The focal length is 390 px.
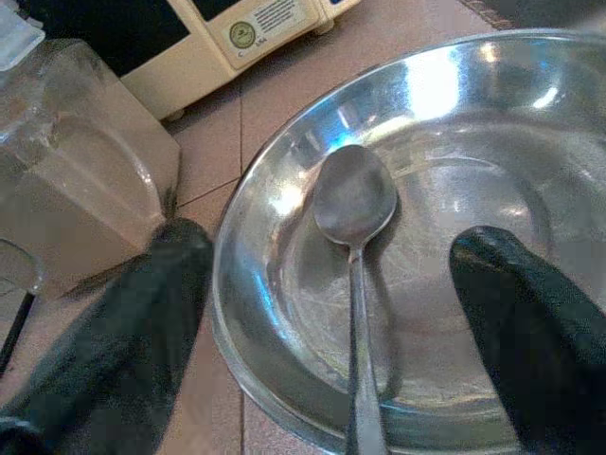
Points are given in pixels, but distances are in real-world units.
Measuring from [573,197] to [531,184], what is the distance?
0.050 ft

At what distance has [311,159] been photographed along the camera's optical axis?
19.8 cm

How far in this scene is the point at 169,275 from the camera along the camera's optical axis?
0.074m

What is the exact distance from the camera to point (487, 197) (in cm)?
15.4

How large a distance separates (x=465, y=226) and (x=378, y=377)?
0.068 m

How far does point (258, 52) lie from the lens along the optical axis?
29.9 centimetres

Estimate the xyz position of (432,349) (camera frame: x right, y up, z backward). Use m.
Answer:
(0.042, -0.040, -0.126)

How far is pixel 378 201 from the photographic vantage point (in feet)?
0.540

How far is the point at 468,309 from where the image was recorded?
0.299 feet

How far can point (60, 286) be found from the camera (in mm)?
251

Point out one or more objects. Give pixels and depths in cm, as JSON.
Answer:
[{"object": "dull grey metal spoon", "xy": [356, 204], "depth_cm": 16.8}, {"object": "shiny round steel dish", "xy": [454, 191], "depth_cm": 16.3}, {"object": "steel bowl", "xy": [454, 103], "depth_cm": 17.6}]

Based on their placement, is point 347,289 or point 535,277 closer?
point 535,277

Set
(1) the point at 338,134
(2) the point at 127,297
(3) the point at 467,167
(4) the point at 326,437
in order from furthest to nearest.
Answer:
(1) the point at 338,134 → (3) the point at 467,167 → (4) the point at 326,437 → (2) the point at 127,297

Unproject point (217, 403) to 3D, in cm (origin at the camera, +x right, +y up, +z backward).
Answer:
(-3.8, -7.5, -16.2)

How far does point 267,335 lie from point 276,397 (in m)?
0.031

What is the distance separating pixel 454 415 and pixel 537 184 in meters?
0.094

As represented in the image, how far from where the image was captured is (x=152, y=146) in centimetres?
25.6
